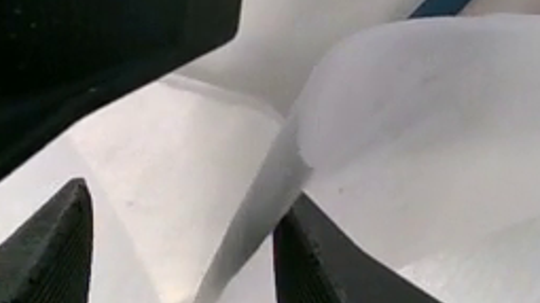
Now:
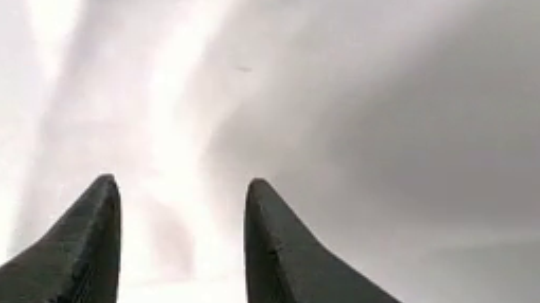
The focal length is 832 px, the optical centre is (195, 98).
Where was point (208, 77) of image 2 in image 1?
[208, 113]
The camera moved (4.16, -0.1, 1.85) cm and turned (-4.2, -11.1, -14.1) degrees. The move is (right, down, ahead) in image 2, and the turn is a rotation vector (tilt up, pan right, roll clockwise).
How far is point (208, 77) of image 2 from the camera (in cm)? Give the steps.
Match in image 1: (208, 113)
Lens distortion: small
With the camera's turn undone = (208, 113) rotated by (4.2, 11.1, 14.1) degrees = (374, 75)
Shift in x = 374 - 208 = 166 px
Pixels from centre = 374 - 195 = 179 px
Depth = (focal length · move right - pixels from centre · move ahead) / shift = (832 · 4.16 - 179 · 1.85) / 166 = (3461.12 - 331.15) / 166 = 3129.97 / 166 = 18.9 cm
